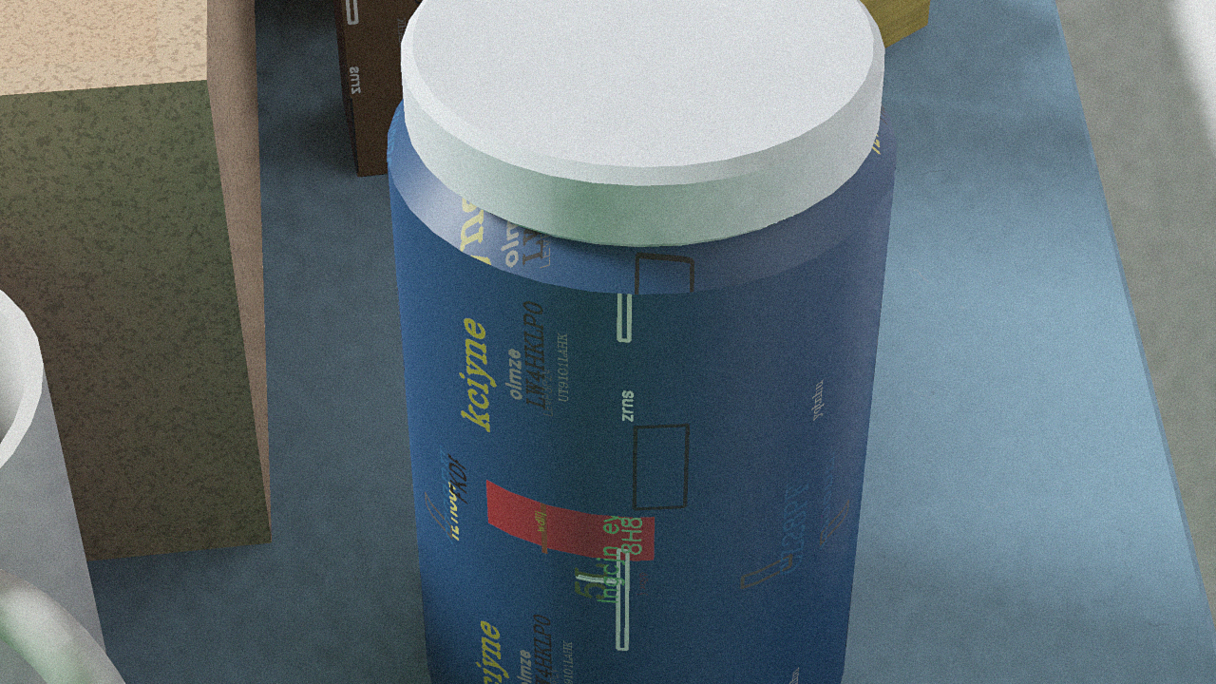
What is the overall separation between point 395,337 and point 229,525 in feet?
0.257

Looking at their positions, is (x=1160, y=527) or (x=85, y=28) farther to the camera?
(x=85, y=28)

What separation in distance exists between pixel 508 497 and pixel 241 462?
4.29 inches

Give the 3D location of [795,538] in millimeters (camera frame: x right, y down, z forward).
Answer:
(33, 34, 377)

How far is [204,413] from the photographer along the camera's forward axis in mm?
447

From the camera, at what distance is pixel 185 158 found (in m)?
0.407

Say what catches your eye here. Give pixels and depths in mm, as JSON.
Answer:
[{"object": "jar", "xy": [639, 332], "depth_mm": 335}]

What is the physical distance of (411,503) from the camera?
48.3cm

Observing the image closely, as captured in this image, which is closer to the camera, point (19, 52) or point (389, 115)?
point (389, 115)

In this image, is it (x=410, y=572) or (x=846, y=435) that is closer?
(x=846, y=435)

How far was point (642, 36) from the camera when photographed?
1.149 feet

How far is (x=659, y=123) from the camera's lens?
0.331 metres

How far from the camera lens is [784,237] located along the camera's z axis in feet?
1.102

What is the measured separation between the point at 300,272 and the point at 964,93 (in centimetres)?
19.8

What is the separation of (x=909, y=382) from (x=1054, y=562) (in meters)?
0.065

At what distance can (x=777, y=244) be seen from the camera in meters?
0.335

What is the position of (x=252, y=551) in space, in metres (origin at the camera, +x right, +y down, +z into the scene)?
(-0.078, 0.046, 0.471)

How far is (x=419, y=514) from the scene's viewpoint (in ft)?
1.318
